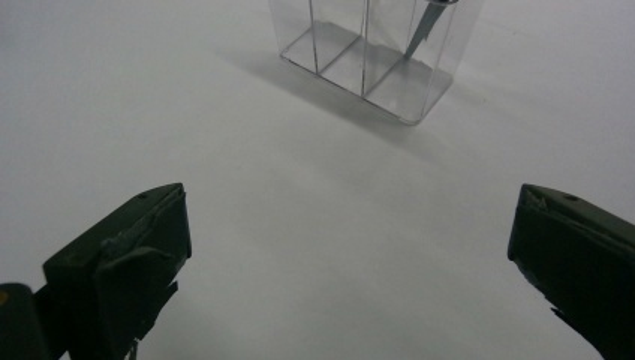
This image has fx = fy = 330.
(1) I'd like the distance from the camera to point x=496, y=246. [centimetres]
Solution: It's about 17.6 cm away.
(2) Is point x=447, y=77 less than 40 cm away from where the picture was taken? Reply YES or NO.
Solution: YES
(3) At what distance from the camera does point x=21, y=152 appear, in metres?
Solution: About 0.235 m from the camera.
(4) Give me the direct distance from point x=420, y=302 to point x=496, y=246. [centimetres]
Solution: It comes to 5.3 cm.
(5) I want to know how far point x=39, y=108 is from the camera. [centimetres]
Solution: Roughly 25.6 cm.
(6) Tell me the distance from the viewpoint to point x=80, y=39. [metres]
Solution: Depth: 0.298 m.
